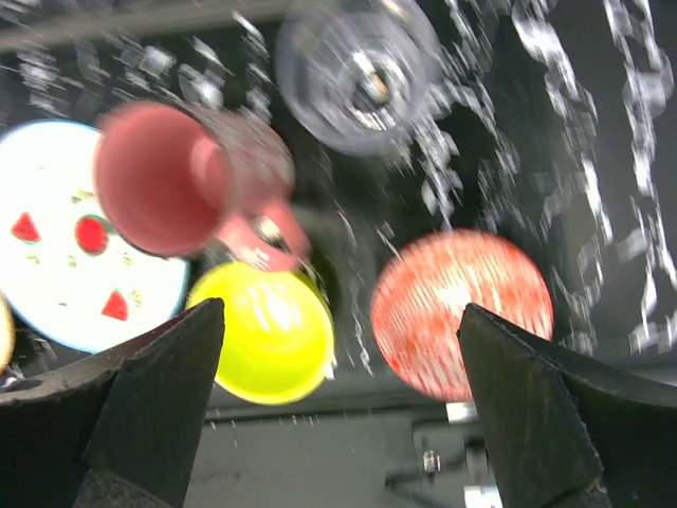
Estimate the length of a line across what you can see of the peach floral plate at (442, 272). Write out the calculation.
Real size ~ 11.9 cm
Edge pixels: (387, 362), (527, 256)
Apparent size = sqrt((527 - 387)**2 + (362 - 256)**2) = 176 px
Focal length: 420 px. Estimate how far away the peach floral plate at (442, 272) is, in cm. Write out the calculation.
Distance from the camera = focal length * real size / apparent size = 420 * 11.9 / 176 = 28.4 cm
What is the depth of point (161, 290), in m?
0.367
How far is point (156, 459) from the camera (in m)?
0.097
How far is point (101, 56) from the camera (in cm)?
33.7
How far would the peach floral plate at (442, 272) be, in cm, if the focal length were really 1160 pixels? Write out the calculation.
Distance from the camera = focal length * real size / apparent size = 1160 * 11.9 / 176 = 78.4 cm
